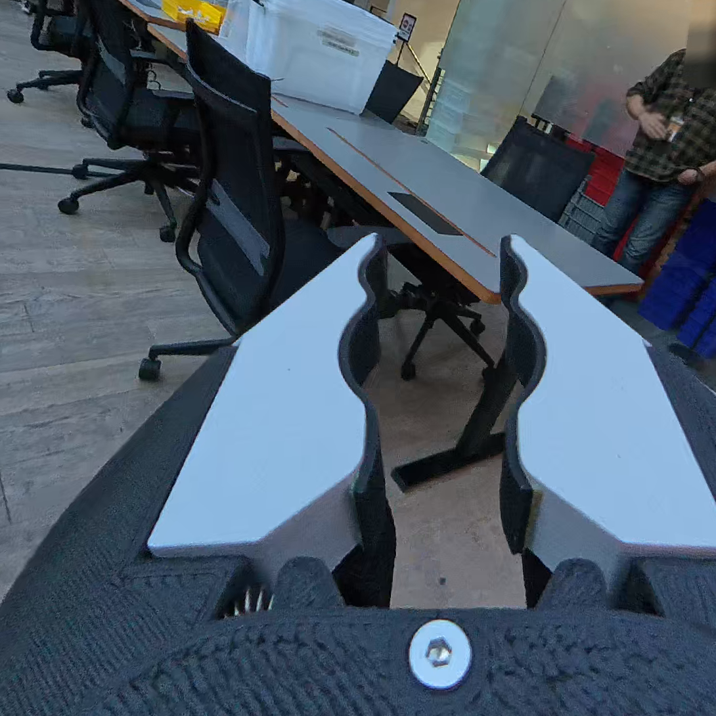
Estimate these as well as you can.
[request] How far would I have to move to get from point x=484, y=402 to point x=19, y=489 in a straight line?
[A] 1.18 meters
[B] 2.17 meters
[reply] [A] 1.18 meters
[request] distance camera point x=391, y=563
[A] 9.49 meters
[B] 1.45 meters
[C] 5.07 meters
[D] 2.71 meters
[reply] [B] 1.45 meters
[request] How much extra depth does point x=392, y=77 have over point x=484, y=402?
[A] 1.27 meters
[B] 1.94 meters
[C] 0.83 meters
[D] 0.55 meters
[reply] [C] 0.83 meters
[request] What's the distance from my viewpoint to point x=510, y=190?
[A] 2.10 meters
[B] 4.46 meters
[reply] [A] 2.10 meters
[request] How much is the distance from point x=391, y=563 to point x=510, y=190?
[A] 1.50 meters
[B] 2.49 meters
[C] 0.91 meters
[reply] [A] 1.50 meters
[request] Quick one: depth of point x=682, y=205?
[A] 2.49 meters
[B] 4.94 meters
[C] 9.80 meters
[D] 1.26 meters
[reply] [A] 2.49 meters
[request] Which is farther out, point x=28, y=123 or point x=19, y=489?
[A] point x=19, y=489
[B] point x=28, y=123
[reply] [B] point x=28, y=123
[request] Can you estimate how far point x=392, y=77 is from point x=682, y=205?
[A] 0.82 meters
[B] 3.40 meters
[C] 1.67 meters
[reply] [C] 1.67 meters
